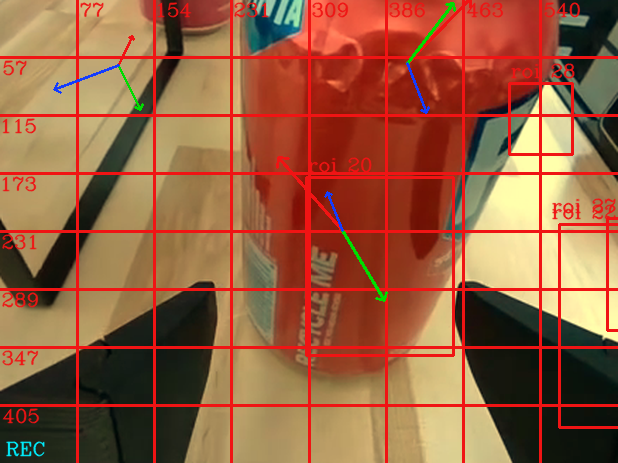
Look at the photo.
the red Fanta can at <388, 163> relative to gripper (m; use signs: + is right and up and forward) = [+0.008, +0.036, -0.010]
